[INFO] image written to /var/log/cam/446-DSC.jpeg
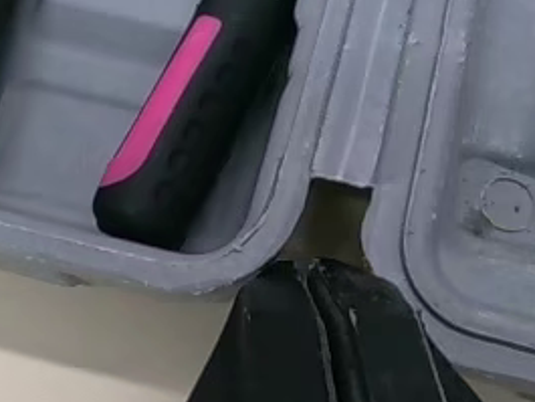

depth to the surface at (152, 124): 102 mm.
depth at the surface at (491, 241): 108 mm.
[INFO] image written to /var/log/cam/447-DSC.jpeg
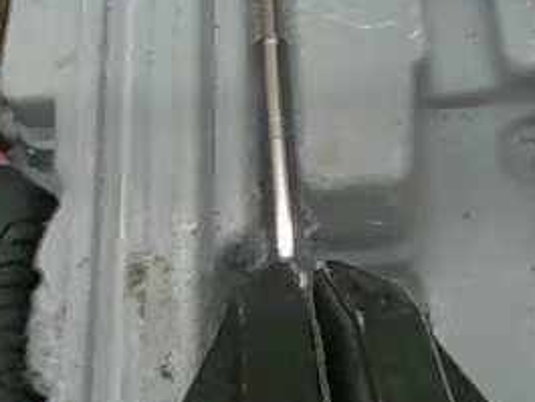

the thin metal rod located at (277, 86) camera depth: 119 mm.
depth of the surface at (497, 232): 113 mm.
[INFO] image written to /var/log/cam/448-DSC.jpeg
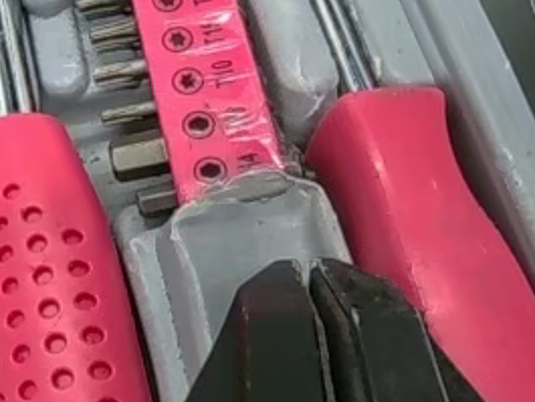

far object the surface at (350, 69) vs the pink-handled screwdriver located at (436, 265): The surface at (350, 69).
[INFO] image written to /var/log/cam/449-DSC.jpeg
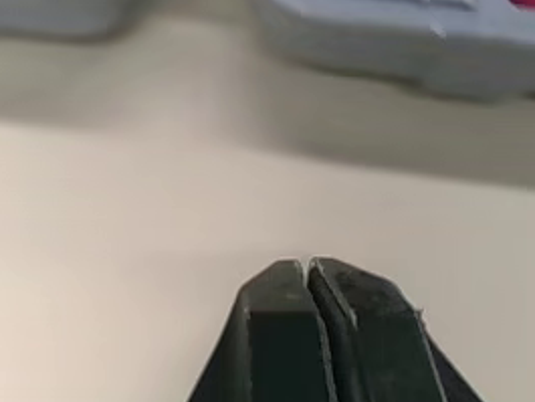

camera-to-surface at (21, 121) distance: 110 mm.
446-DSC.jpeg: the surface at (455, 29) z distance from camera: 106 mm.
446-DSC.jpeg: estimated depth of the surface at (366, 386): 68 mm.
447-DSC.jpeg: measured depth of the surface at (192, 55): 118 mm.
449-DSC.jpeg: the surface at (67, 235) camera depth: 106 mm.
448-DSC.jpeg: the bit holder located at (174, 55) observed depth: 119 mm.
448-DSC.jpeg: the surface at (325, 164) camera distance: 115 mm.
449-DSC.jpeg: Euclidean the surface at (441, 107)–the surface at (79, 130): 50 mm.
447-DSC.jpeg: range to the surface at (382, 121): 114 mm.
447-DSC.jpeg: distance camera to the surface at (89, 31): 122 mm.
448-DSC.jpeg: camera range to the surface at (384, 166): 108 mm.
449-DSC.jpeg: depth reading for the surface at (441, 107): 112 mm.
